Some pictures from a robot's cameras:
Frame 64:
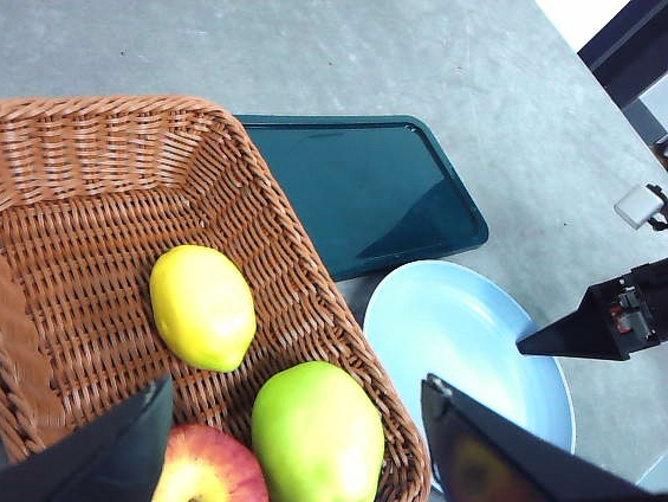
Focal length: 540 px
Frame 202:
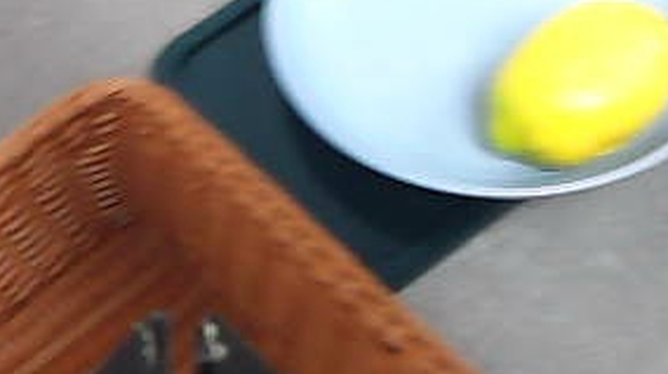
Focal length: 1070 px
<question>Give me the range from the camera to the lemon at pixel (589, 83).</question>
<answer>about 407 mm</answer>
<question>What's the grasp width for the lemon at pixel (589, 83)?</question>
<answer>about 76 mm</answer>
